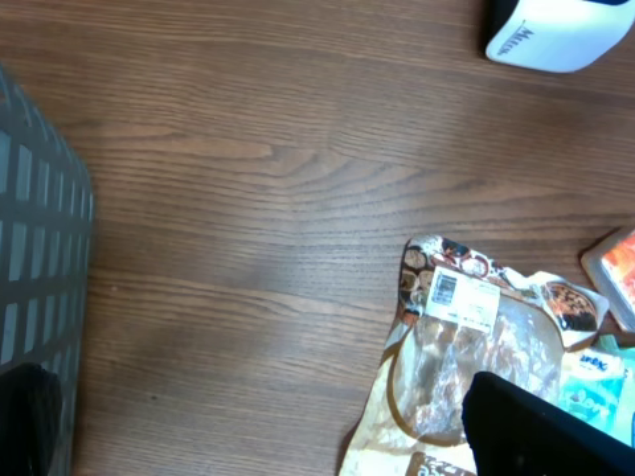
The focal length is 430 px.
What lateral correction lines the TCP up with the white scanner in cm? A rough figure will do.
23 right
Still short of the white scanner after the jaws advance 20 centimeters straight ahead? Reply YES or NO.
YES
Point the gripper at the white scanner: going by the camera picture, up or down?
up
